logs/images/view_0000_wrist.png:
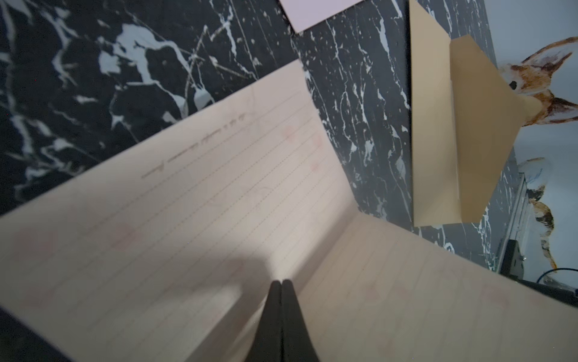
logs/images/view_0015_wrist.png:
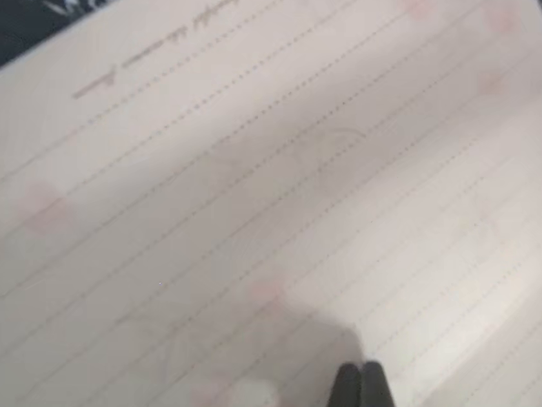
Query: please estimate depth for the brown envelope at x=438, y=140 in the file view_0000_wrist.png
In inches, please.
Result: 8.7 inches
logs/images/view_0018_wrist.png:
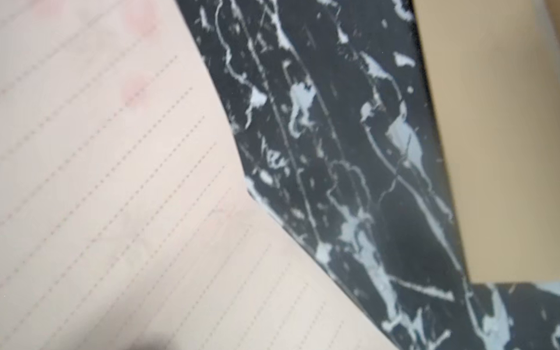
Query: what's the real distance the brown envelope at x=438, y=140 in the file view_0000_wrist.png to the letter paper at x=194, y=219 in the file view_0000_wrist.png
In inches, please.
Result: 10.0 inches
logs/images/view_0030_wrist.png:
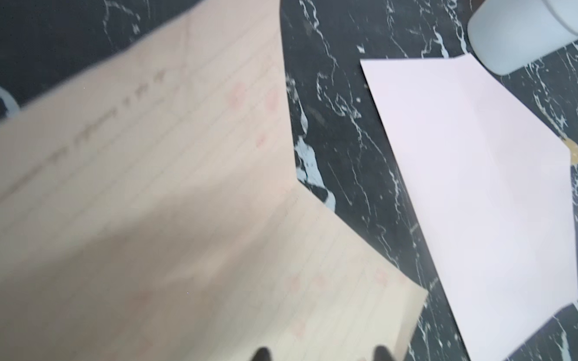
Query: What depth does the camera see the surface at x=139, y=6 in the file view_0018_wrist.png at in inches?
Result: 4.0 inches
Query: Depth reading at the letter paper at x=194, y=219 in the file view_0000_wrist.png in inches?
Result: 3.4 inches
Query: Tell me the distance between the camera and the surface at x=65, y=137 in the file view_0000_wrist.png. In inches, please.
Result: 2.7 inches
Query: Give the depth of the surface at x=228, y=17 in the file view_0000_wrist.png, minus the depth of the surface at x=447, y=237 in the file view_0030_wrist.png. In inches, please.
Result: -3.5 inches
